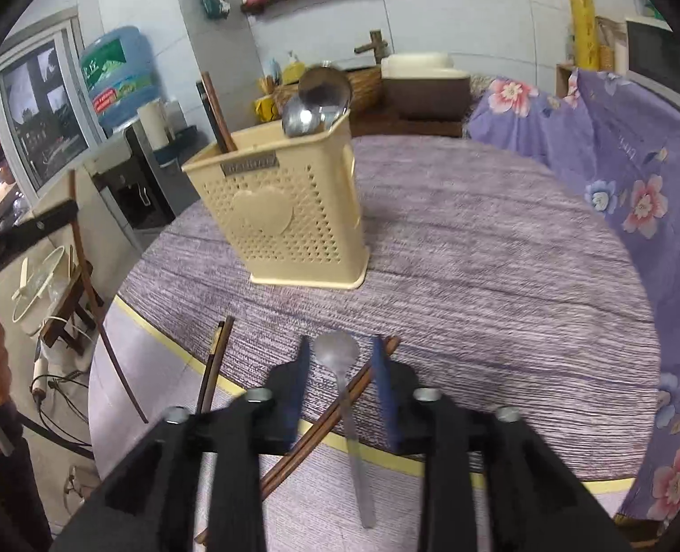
Seen from the camera, the point at (454, 331) lies at a depth of 22 cm.
Seen from the camera, the point at (485, 308) lies at a depth of 22 cm.
Measured from the camera, the point at (354, 205) is 23 cm away.
